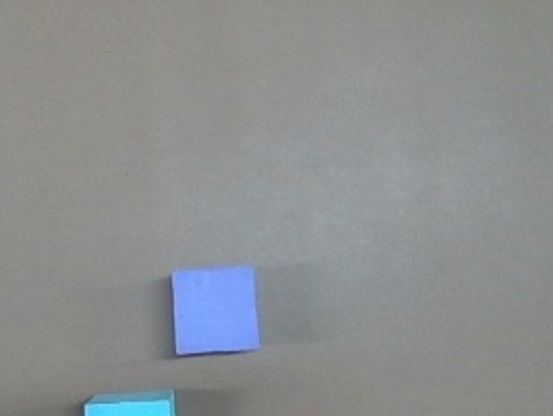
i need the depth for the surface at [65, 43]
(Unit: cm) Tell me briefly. It's 62.1 cm away.
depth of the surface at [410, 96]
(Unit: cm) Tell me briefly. About 63.5 cm from the camera.
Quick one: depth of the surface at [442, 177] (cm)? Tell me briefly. Depth: 62.9 cm.
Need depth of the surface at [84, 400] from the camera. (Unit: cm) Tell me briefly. Estimated at 59.1 cm.
